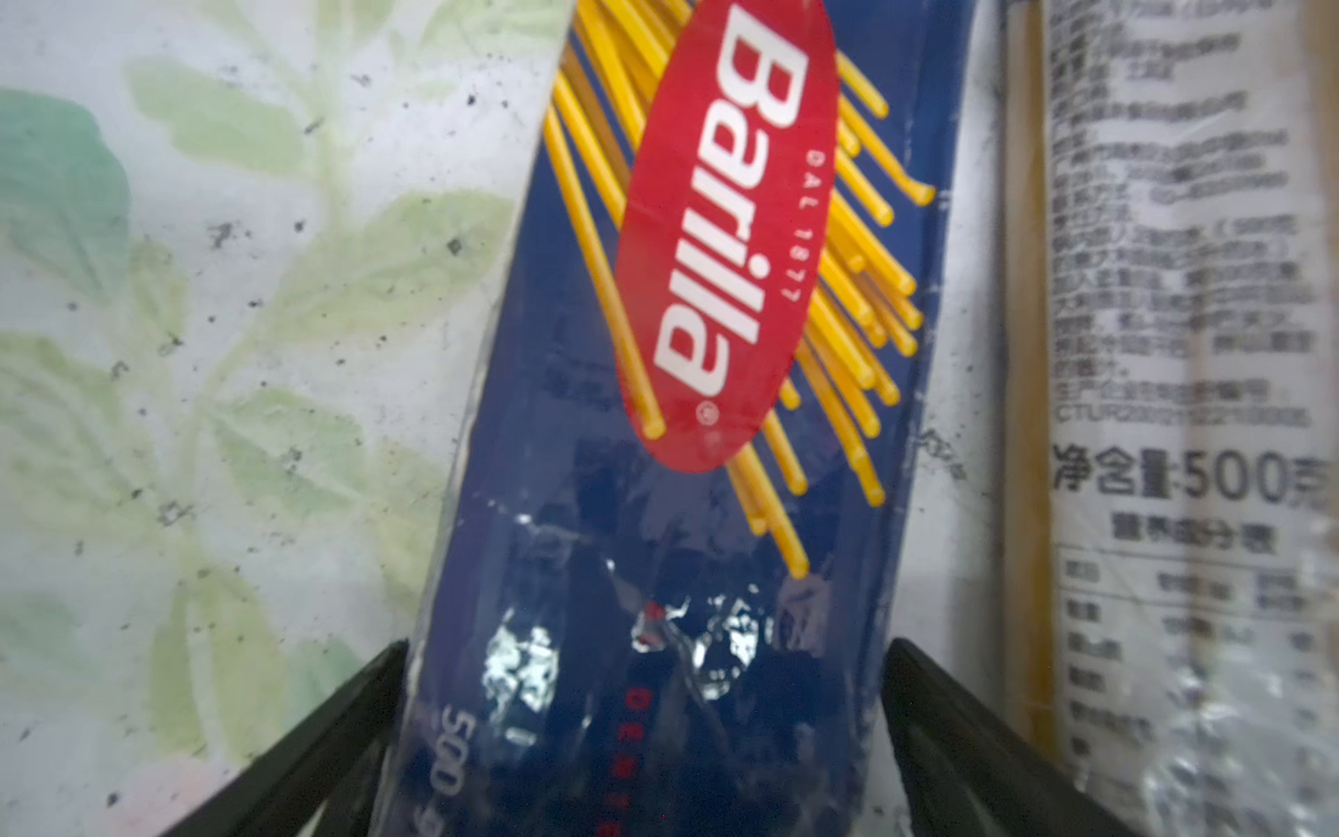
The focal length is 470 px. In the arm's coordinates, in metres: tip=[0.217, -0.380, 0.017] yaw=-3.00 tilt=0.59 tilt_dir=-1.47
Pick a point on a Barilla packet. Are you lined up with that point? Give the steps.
Barilla packet: pixel (648, 643)
Spot straight below the gripper: (656, 671)
Gap right in the image ≈ -0.002 m
Gap up in the image ≈ 0.014 m
Image right, in the arm's axes = (cos(yaw), sin(yaw)) = (cos(-3.00), sin(-3.00)) = (-0.990, -0.141)
Image up, in the arm's axes = (-sin(yaw), cos(yaw)) = (0.141, -0.990)
Move = gap right * image right + gap up * image up = -0.002 * (-0.990, -0.141) + 0.014 * (0.141, -0.990) = (0.004, -0.014) m
New position = tip + move = (0.217, -0.380) + (0.004, -0.014) = (0.221, -0.394) m
Length of the move = sqrt(0.004^2 + (-0.014)^2) = 0.015 m
Lined up (within 0.02 m)? 0.015 < 0.02, so yes
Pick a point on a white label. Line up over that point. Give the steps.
White label: pixel (1192, 306)
Spot straight below the gripper: (656, 671)
Gap right in the image ≈ 0.091 m
Gap up in the image ≈ 0.063 m
Image right, in the arm's axes = (cos(yaw), sin(yaw)) = (cos(-3.00), sin(-3.00)) = (-0.990, -0.141)
Image up, in the arm's axes = (-sin(yaw), cos(yaw)) = (0.141, -0.990)
Move = gap right * image right + gap up * image up = 0.091 * (-0.990, -0.141) + 0.063 * (0.141, -0.990) = (-0.081, -0.075) m
New position = tip + move = (0.217, -0.380) + (-0.081, -0.075) = (0.136, -0.455) m
Length of the move = sqrt((-0.081)^2 + (-0.075)^2) = 0.110 m
Lined up to begin with (within 0.02 m)? 0.110 >= 0.02, so no
